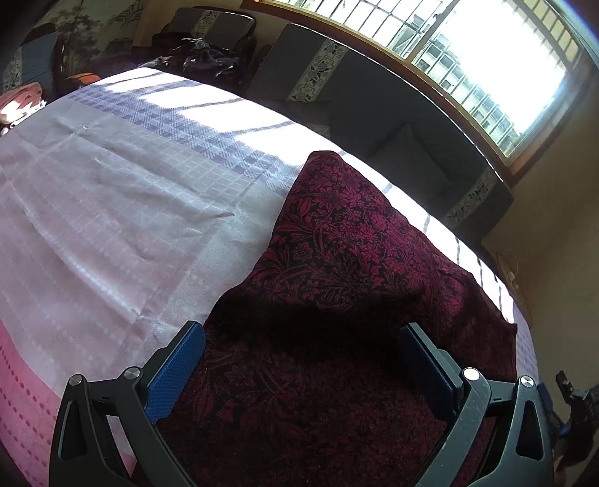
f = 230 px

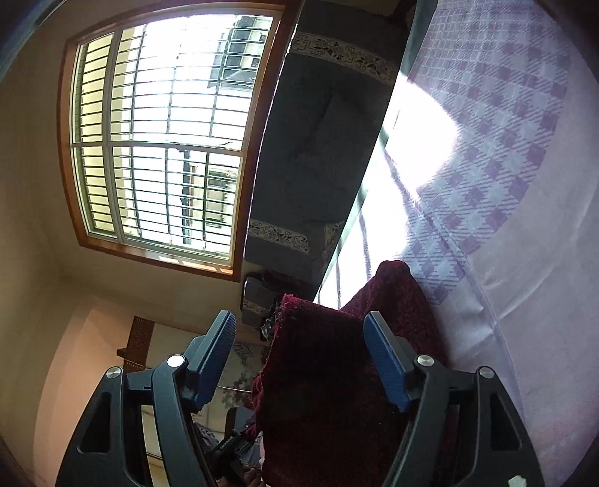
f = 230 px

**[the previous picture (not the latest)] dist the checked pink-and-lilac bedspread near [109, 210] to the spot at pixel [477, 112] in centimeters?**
roughly 175.8 cm

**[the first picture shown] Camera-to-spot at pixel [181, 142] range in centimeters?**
roughly 21.4 cm

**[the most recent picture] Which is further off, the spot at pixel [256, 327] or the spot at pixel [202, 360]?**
the spot at pixel [256, 327]

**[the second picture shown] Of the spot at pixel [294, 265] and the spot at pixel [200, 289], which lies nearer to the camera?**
the spot at pixel [294, 265]

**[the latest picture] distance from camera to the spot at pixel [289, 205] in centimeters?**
roughly 117.8 cm

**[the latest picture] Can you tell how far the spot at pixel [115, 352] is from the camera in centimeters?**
roughly 173.0 cm

